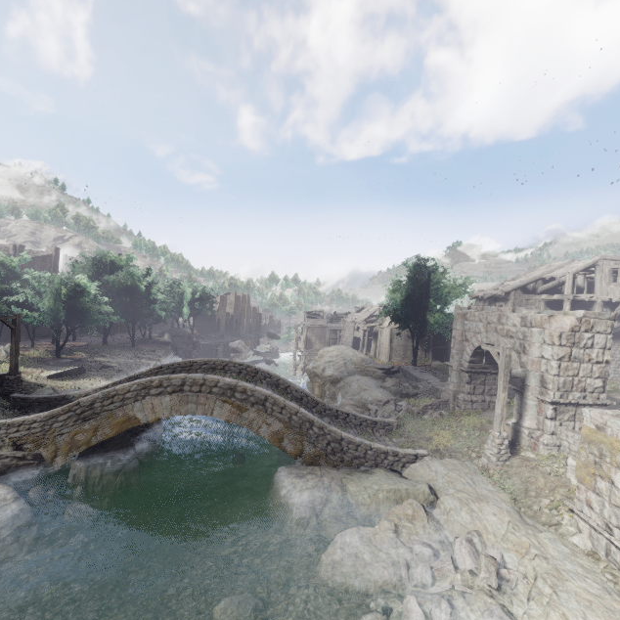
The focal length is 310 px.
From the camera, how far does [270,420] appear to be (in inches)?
523

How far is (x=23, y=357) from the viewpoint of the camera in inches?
1081

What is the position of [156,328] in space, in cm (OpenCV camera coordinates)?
(-3829, 467, 7830)

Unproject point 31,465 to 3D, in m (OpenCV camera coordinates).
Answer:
(-10.74, 6.05, 12.06)

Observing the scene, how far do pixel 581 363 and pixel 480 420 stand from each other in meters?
5.66

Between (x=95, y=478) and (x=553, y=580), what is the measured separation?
51.6 feet

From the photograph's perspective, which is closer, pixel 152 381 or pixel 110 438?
pixel 152 381

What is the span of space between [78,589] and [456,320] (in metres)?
20.7

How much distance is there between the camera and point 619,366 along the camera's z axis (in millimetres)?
22554

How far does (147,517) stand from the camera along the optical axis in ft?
38.3

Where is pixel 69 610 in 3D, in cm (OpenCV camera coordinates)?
(-621, 780, 806)

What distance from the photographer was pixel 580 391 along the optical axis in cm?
1308

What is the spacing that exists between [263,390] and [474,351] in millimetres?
12440

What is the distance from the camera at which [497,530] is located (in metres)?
9.78

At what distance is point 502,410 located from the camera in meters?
13.0

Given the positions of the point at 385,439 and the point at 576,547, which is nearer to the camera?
the point at 576,547

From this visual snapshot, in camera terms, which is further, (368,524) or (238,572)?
(368,524)

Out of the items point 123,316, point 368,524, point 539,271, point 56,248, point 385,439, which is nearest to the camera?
point 368,524

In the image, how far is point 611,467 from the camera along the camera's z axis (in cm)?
840

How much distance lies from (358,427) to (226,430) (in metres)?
8.71

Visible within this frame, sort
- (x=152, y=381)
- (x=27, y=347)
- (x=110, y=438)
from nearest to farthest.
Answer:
(x=152, y=381)
(x=110, y=438)
(x=27, y=347)

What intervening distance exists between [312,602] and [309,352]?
62529mm

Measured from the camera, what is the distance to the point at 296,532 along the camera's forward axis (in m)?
10.9
